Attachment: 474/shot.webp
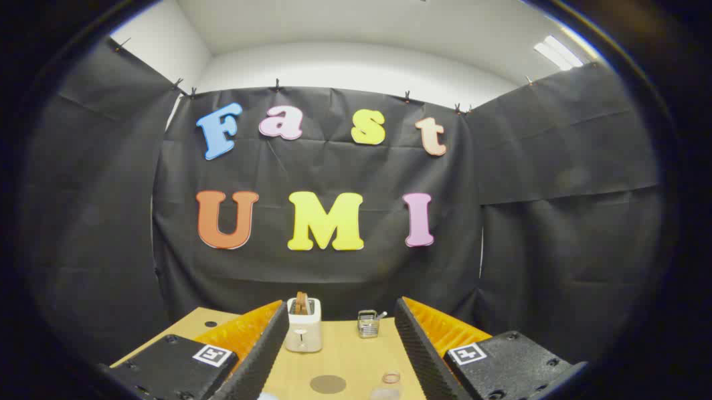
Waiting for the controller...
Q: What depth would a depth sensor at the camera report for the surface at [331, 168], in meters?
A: Approximately 1.046 m
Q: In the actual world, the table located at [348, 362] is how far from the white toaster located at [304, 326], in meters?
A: Approximately 0.201 m
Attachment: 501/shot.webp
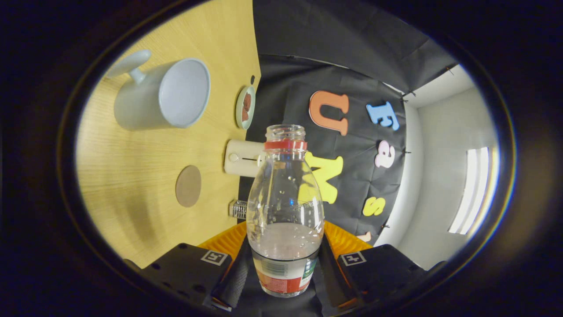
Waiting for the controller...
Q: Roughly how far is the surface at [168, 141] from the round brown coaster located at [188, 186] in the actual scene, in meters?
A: Approximately 0.126 m
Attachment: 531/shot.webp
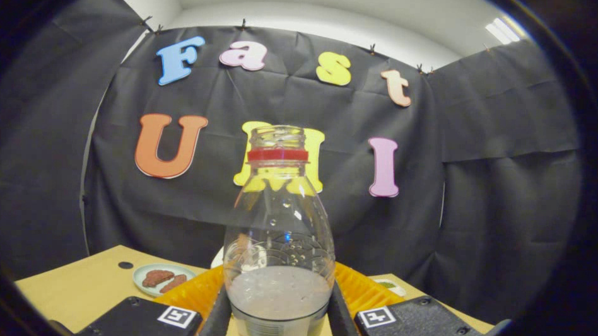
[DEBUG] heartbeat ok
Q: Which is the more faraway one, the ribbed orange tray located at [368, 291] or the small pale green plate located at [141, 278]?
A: The small pale green plate
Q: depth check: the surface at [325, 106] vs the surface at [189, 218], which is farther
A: The surface at [325, 106]
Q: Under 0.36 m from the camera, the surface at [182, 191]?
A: No
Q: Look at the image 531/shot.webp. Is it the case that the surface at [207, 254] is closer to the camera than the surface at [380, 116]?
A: Yes
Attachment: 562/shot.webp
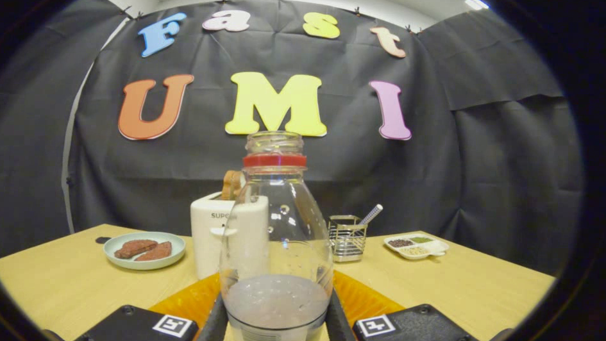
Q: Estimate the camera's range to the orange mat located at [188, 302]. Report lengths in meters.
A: Approximately 0.075 m
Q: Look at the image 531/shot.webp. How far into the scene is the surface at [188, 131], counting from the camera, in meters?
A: Approximately 0.739 m
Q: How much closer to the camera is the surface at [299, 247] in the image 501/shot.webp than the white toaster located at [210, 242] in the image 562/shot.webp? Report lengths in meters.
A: 0.201 m
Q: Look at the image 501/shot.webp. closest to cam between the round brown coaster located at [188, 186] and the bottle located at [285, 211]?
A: The bottle
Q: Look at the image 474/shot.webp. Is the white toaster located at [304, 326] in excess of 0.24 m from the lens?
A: Yes
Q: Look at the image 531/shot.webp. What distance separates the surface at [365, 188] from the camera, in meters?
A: Approximately 0.822 m
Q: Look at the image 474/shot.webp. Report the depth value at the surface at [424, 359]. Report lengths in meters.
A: Approximately 0.073 m
